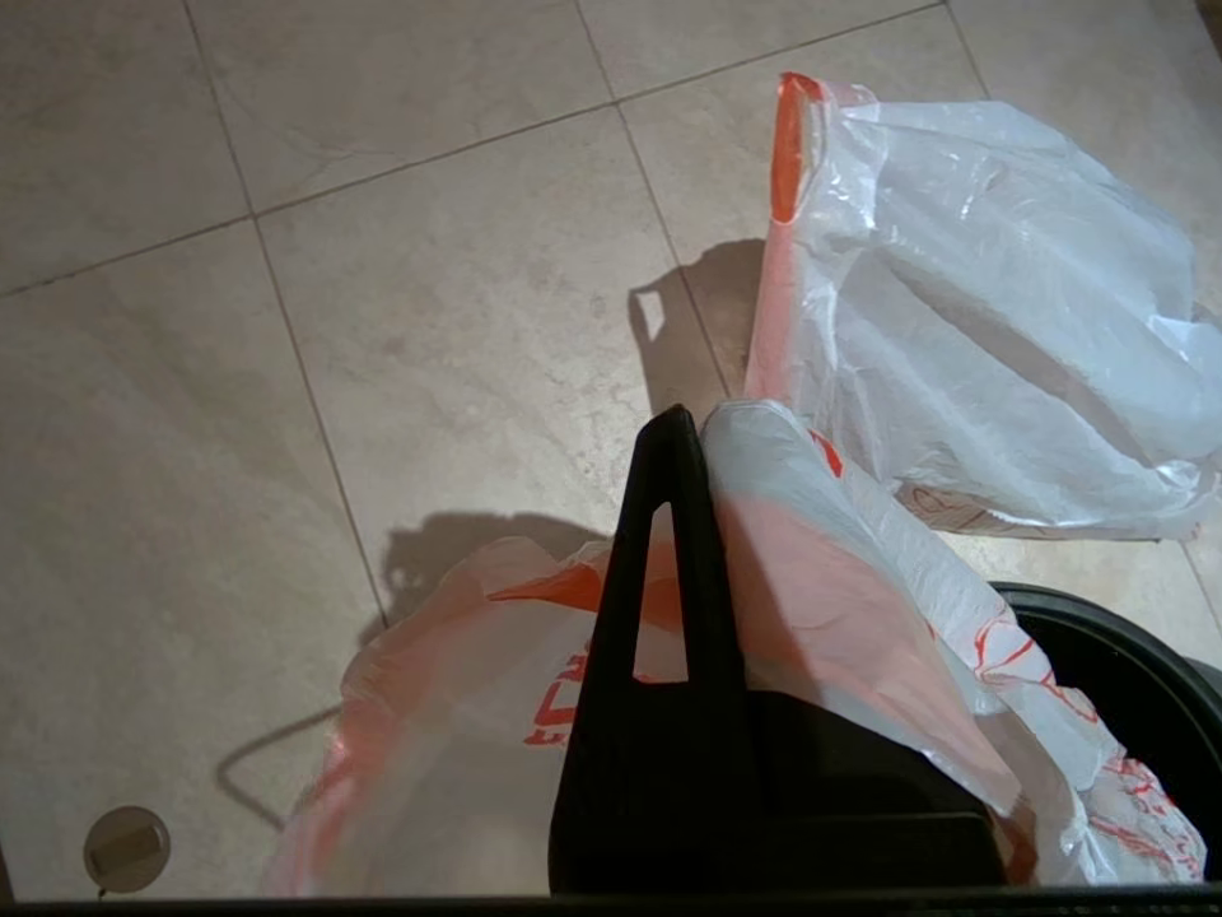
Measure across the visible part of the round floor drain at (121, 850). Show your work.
True size ≈ 6.1 cm
Endpoints: (84, 850), (169, 850)
Apparent size = 169 − 84 = 85 px
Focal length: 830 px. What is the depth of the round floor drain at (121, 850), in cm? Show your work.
Depth = focal length × true size ÷ apparent size = 830 × 6.1 ÷ 85 = 59.6 cm
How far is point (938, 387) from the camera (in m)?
0.43
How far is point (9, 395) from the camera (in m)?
0.63
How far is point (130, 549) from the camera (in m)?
0.62
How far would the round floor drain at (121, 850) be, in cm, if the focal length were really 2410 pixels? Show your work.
Depth = focal length × true size ÷ apparent size = 2410 × 6.1 ÷ 85 = 173.0 cm
